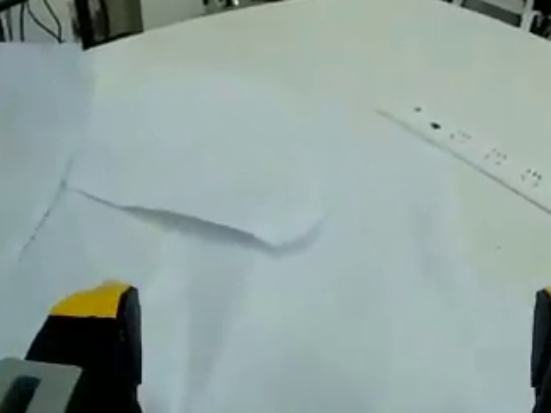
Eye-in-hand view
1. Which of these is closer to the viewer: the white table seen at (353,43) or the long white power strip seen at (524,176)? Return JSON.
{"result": "long white power strip"}
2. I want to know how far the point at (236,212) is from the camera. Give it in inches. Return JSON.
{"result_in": 10.5}
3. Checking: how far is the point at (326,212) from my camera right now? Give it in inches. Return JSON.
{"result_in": 10.4}
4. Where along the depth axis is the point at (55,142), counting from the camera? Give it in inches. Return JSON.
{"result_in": 13.2}
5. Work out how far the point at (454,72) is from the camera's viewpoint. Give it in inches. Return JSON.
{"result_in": 17.1}
